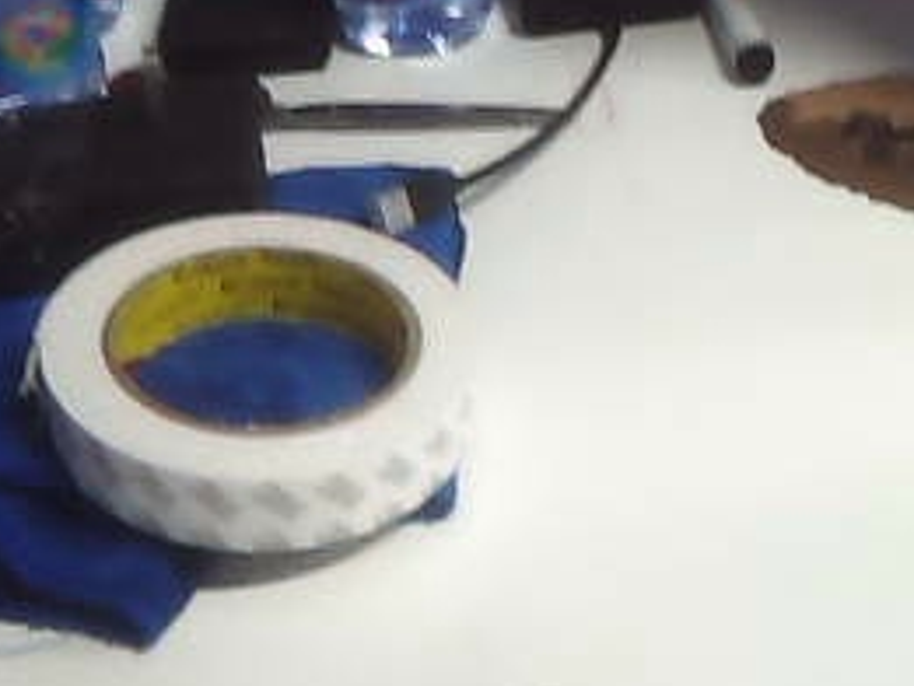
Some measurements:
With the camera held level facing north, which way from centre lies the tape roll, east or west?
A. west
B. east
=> A
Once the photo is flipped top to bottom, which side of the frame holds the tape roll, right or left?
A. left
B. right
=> A
